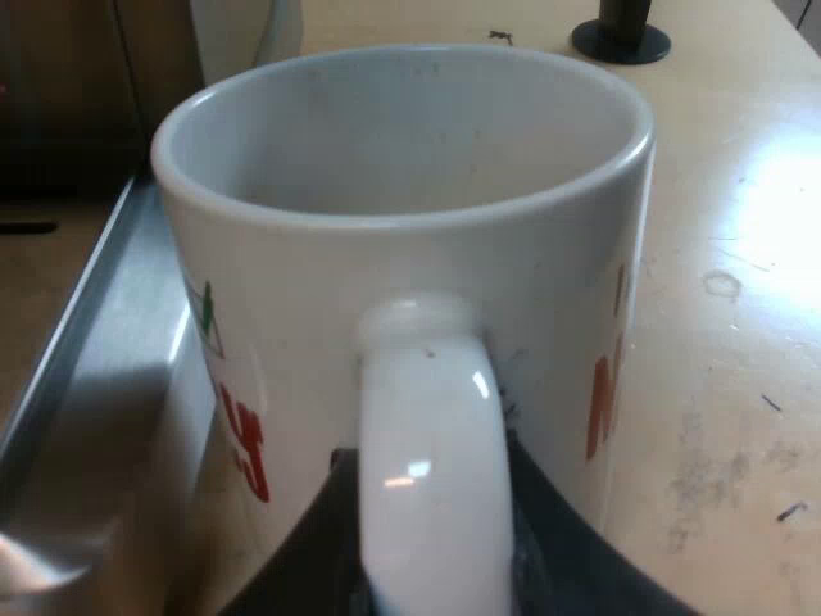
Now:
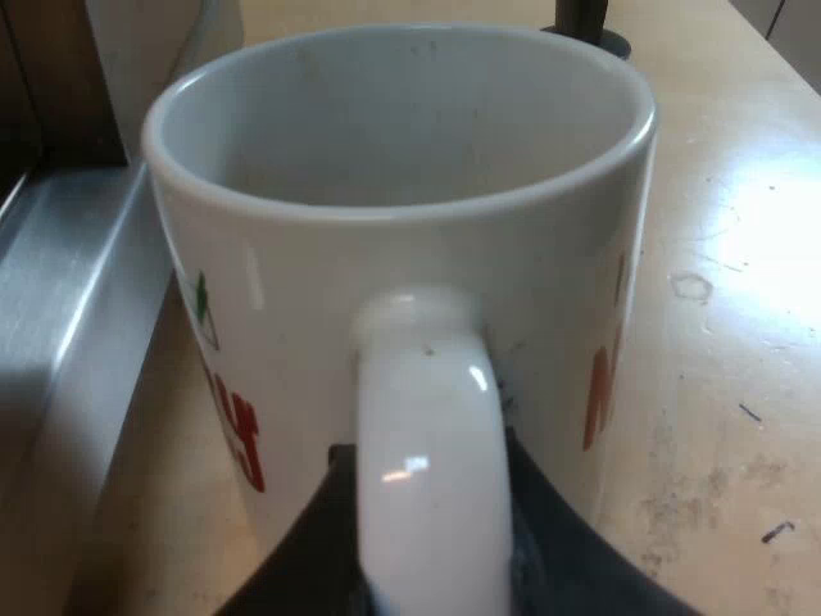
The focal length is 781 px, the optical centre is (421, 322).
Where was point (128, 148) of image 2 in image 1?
hidden
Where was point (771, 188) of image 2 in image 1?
[801, 189]
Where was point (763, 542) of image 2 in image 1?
[778, 520]
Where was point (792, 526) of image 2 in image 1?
[805, 507]
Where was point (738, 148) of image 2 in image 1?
[771, 148]
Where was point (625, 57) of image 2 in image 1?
[665, 54]
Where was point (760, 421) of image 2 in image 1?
[780, 411]
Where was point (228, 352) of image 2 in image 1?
moved
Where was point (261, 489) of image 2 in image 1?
moved
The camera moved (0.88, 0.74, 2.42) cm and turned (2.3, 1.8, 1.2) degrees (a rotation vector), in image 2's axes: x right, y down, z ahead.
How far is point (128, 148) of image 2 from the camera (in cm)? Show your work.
Same point in image 1: hidden, so can't triangulate
Estimated depth: about 20.4 cm
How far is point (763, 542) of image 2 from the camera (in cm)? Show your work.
Same point in image 1: (778, 520)
Lens distortion: small
Without the rotation = (778, 520) rotated by (-2.3, -1.8, -1.2) degrees = (757, 543)
Parallax in x = 757 - 763 = -6 px, too small to triangulate
Estimated depth: about 18.3 cm
